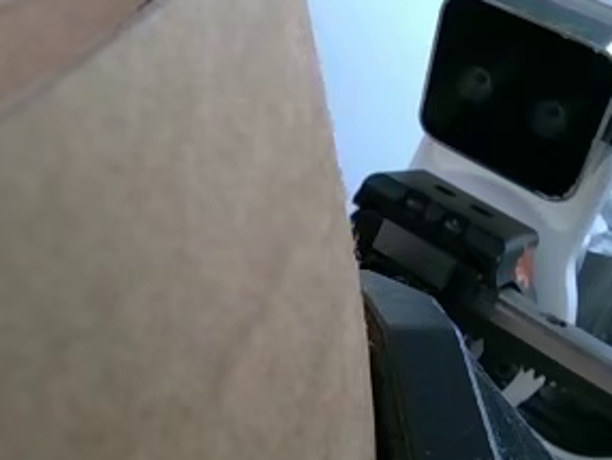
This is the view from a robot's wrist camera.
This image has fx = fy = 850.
Question: The spot at pixel [178, 381] — depth?
a. 28 mm
b. 55 mm
Answer: b

Question: What's the length of the vector from the spot at pixel [148, 230] to the spot at pixel [568, 78]?
a. 54 mm
b. 90 mm
c. 148 mm
Answer: c

Question: Tell me whether the spot at pixel [148, 230] is closer to the camera than the spot at pixel [488, 307].
a. No
b. Yes
Answer: b

